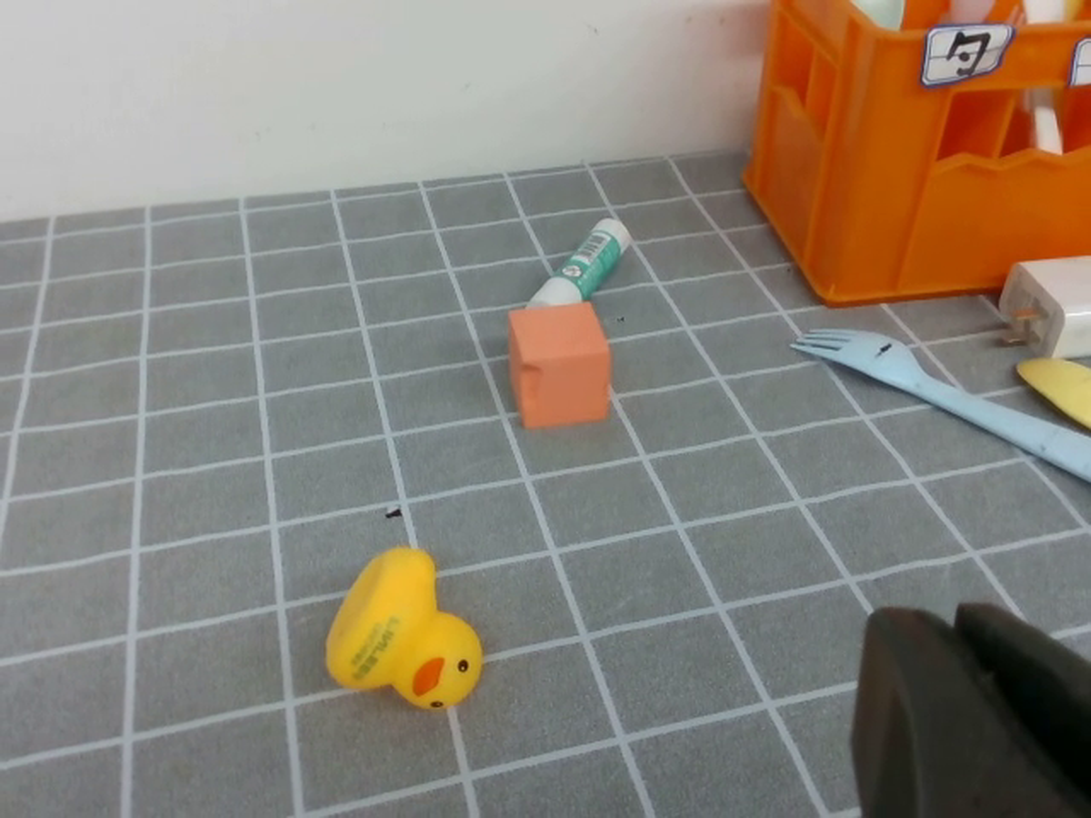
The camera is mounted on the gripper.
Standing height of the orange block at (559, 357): 1.5 inches
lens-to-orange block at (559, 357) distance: 16.3 inches
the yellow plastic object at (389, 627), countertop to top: 1.6 inches
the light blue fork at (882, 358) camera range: 17.8 inches
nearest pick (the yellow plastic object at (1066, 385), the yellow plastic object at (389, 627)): the yellow plastic object at (389, 627)
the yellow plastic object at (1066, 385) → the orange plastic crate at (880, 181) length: 4.6 inches
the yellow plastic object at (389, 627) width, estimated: 1.8 inches
